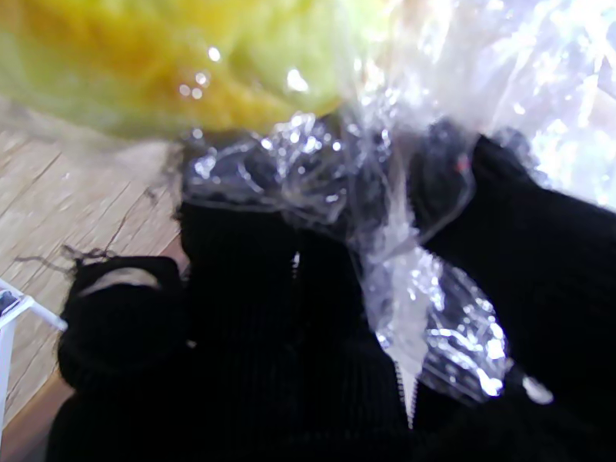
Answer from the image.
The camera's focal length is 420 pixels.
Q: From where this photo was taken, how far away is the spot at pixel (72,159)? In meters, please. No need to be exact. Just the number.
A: 0.20
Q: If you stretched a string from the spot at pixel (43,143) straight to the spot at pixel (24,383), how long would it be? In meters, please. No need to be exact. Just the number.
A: 0.25
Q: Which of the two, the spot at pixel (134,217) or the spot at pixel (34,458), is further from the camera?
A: spot at pixel (34,458)
